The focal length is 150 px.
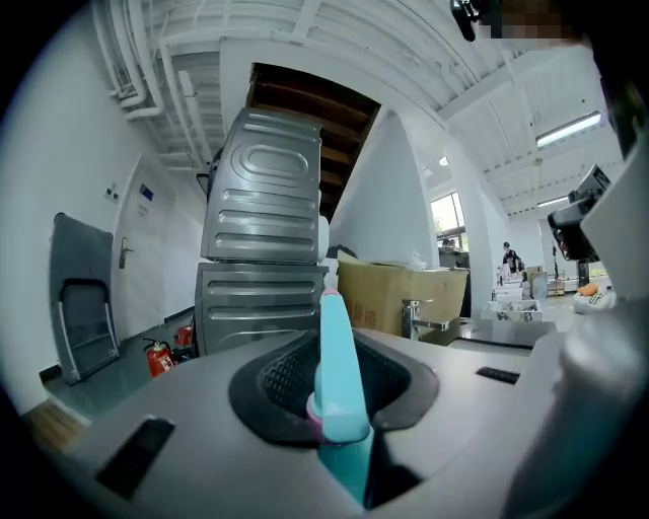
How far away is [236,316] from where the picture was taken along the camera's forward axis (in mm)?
500

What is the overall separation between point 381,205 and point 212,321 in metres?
1.55

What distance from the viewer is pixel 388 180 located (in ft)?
4.30

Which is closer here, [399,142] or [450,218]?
[399,142]

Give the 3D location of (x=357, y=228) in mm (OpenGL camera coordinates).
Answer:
(379, 348, -1794)

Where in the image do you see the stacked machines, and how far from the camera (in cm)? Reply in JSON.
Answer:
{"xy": [265, 254], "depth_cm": 57.2}

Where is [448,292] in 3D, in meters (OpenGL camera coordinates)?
(0.561, -0.160, -0.581)

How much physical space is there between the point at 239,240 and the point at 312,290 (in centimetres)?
35.2

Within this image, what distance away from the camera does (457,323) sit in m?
0.59

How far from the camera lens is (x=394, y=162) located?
1.22m

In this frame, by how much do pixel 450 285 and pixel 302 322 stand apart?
0.68 metres

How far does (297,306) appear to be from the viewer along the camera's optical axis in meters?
0.60

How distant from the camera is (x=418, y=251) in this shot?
1.04 metres

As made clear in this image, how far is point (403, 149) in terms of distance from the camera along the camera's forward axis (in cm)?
111.9

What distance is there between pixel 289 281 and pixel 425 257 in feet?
3.12

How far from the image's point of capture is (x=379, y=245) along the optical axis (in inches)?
56.58

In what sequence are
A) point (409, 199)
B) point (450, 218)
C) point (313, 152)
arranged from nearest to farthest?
point (313, 152), point (409, 199), point (450, 218)

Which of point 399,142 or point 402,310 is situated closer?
point 402,310
